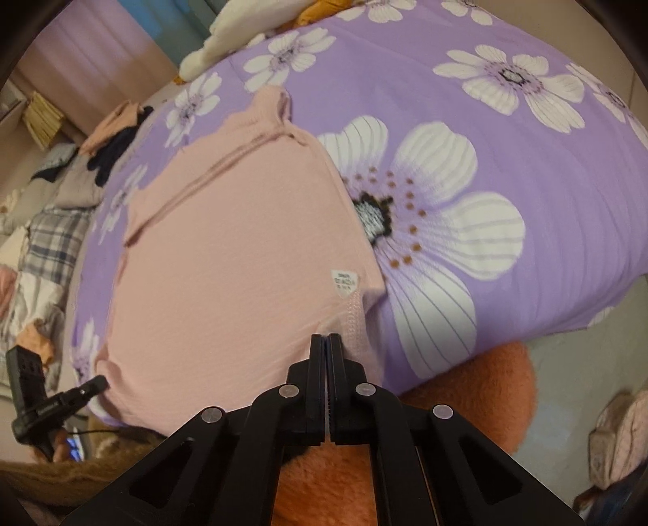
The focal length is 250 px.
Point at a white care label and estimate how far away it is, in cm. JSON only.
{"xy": [346, 281], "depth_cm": 16.0}
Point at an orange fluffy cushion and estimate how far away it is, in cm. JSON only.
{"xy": [486, 385], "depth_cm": 13.7}
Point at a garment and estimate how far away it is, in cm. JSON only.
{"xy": [227, 251], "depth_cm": 22.0}
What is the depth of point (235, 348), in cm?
17.7
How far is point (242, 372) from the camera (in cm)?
16.7
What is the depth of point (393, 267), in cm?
15.7
